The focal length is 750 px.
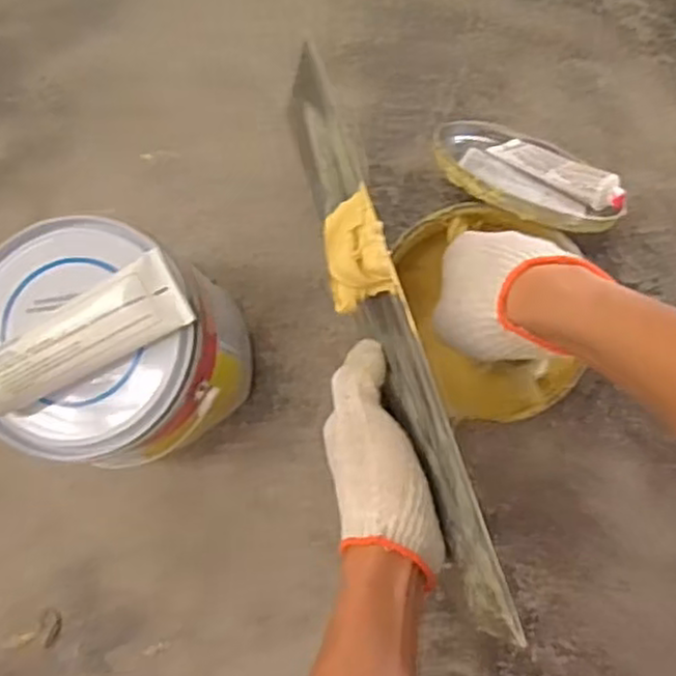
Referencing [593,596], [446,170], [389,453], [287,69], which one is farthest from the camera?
[287,69]

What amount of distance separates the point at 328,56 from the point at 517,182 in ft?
0.69

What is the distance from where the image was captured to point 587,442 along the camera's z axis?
0.60 metres

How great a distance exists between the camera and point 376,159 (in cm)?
63.2

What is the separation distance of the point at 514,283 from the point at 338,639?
197 mm

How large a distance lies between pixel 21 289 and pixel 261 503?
255 mm

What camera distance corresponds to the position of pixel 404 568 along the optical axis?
0.40 metres

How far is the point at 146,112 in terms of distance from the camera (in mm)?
657

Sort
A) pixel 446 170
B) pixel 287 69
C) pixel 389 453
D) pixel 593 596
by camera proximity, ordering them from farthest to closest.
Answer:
pixel 287 69 → pixel 593 596 → pixel 446 170 → pixel 389 453

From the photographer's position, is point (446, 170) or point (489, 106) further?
point (489, 106)

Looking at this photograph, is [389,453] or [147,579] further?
[147,579]

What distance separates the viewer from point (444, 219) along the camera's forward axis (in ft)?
1.75

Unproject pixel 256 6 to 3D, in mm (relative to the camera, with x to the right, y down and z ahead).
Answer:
(-72, -295, 658)

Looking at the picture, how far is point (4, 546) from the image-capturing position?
24.43 inches

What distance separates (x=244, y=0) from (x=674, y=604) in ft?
2.01

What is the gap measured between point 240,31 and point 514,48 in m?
0.24

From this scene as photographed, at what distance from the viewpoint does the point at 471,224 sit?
1.828 feet

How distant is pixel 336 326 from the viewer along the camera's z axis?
2.033ft

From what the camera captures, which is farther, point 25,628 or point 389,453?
point 25,628

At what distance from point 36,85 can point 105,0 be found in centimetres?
9.9

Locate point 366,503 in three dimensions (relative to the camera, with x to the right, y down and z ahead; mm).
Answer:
(15, 89, 406)

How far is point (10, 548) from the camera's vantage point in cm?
62.0

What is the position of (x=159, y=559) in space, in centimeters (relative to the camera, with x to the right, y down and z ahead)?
(-14.4, 17.8, 60.6)
